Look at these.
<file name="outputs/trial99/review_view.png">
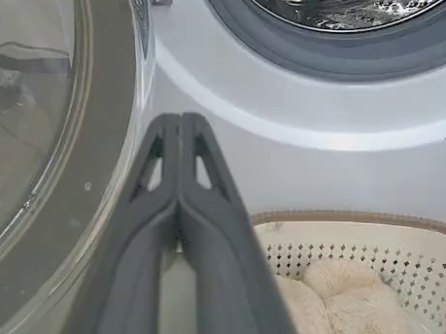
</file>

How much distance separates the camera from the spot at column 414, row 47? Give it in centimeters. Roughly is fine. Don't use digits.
Forty-eight centimetres.
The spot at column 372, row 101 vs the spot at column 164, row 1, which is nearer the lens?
The spot at column 164, row 1.
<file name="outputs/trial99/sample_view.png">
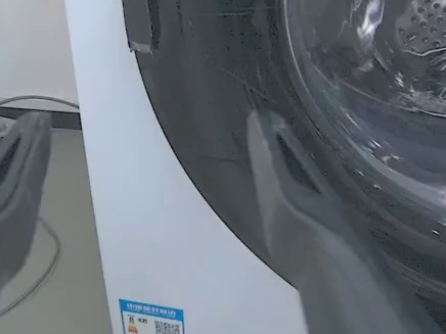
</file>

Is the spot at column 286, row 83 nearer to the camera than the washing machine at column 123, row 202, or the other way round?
The spot at column 286, row 83.
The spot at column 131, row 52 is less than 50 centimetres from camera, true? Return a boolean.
True
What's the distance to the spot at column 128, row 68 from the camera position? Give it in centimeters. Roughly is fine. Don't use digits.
Thirty-seven centimetres.
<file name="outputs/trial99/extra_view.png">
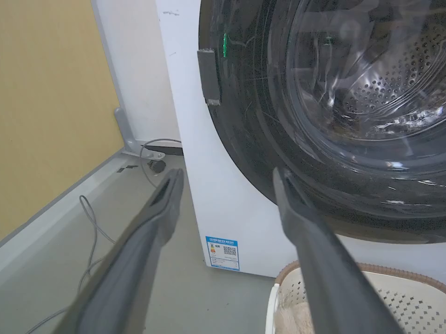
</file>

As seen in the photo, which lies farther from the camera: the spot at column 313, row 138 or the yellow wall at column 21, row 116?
The yellow wall at column 21, row 116.
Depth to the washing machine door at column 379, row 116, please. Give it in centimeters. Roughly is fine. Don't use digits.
Thirty centimetres.
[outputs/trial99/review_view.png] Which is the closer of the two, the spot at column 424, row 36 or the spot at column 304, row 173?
The spot at column 424, row 36.
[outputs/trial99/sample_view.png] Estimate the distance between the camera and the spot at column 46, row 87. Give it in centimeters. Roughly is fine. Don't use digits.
One hundred four centimetres.
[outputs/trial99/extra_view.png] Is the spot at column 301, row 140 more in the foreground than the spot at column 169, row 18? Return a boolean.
False
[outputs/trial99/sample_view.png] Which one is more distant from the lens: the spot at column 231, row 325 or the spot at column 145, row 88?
The spot at column 231, row 325.
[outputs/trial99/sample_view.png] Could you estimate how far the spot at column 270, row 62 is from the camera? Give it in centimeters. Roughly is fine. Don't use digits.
Thirty-five centimetres.
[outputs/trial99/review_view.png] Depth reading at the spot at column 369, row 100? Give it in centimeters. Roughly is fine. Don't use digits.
Fifty-two centimetres.
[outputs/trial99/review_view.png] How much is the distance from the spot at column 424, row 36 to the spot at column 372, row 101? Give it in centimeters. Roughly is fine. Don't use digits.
Eight centimetres.
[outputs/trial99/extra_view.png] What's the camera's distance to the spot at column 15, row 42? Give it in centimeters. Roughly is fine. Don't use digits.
Fifty-seven centimetres.
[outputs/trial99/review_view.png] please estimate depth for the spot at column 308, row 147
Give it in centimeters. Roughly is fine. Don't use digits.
Fifty-four centimetres.
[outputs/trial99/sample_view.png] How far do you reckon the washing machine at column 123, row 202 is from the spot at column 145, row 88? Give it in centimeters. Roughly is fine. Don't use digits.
Fifteen centimetres.
